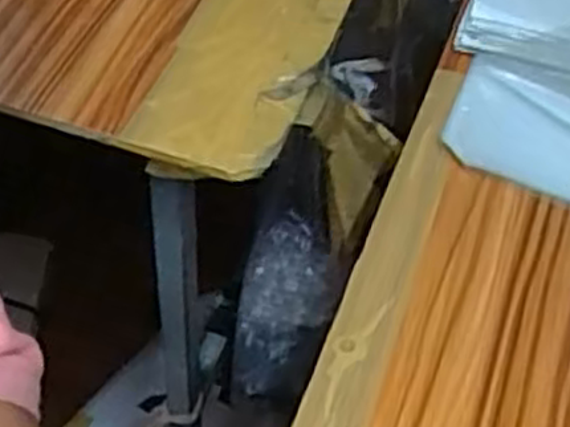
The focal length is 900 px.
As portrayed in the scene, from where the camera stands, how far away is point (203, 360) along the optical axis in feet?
2.946

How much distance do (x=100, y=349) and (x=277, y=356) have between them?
0.689 meters

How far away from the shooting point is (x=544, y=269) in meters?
0.493

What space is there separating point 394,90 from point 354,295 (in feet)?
1.354

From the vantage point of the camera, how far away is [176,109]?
21.75 inches

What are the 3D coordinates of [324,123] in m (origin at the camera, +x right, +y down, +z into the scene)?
(0.024, -0.057, 0.577)

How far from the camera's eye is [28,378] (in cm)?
34.0

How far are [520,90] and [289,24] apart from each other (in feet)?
0.512

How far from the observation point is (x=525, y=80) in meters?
0.577

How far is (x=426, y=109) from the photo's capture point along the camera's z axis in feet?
1.868

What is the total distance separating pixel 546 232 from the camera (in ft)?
1.663

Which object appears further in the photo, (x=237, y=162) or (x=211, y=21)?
(x=211, y=21)

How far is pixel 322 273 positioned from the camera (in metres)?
0.686

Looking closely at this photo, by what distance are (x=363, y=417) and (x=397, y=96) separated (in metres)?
0.485

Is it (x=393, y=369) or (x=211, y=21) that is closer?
(x=393, y=369)

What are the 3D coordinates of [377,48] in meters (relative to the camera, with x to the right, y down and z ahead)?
(0.084, -0.153, 0.835)

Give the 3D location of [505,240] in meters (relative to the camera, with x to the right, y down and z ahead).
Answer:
(0.117, 0.014, 0.502)

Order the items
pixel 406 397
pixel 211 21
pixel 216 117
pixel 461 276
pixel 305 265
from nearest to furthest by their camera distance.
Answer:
pixel 406 397
pixel 461 276
pixel 216 117
pixel 211 21
pixel 305 265

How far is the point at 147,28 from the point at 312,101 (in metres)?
0.141

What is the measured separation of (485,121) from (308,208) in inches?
5.76

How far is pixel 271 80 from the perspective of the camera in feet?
1.876

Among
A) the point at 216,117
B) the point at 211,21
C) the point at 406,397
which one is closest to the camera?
the point at 406,397
